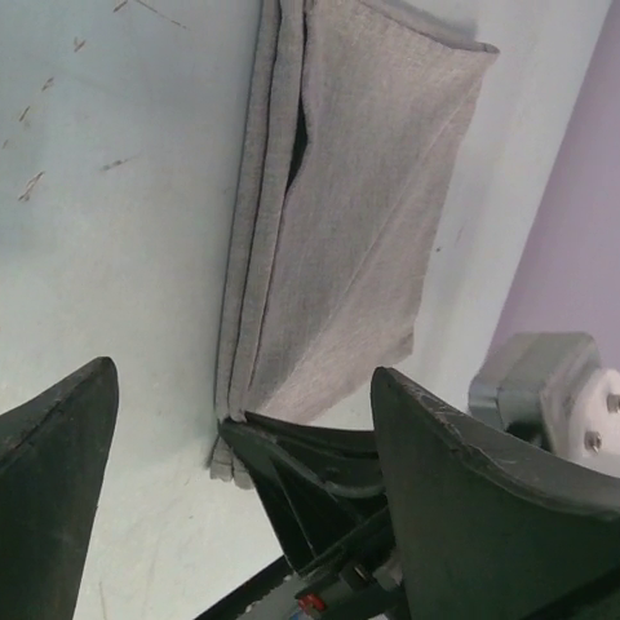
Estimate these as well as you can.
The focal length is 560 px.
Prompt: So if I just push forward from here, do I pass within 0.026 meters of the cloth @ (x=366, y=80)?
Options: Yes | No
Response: No

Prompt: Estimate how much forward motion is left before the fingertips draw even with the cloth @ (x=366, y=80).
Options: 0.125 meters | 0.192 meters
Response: 0.192 meters

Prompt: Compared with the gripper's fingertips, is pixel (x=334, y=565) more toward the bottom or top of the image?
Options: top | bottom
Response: bottom

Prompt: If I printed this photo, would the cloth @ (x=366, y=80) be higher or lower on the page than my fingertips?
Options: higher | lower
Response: higher

